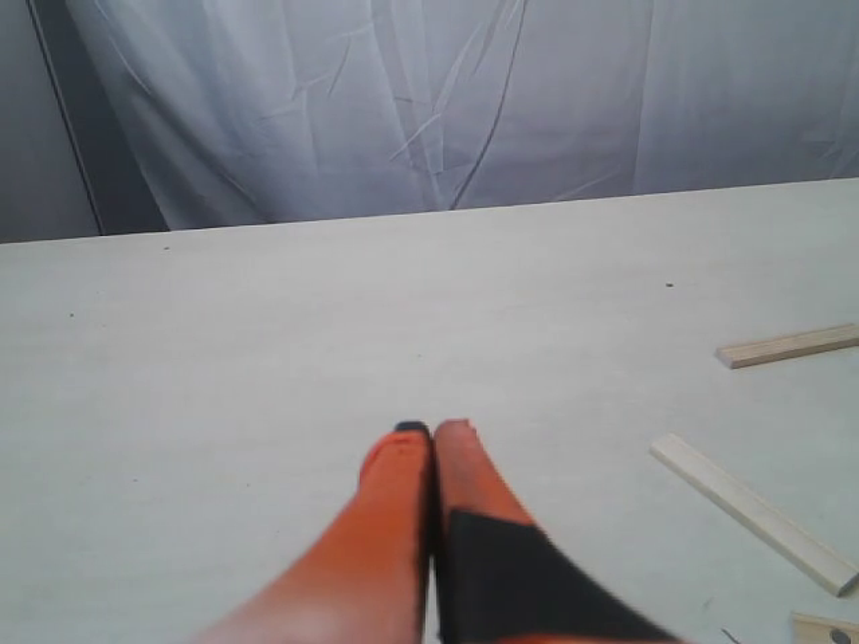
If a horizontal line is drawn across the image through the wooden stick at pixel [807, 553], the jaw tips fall above it.
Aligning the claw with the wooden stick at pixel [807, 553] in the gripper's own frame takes 17.9 cm to the right and 15.7 cm down.
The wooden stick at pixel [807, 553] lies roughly 28.3 cm from the fingertips.
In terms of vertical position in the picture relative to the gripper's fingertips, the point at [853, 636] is further down.
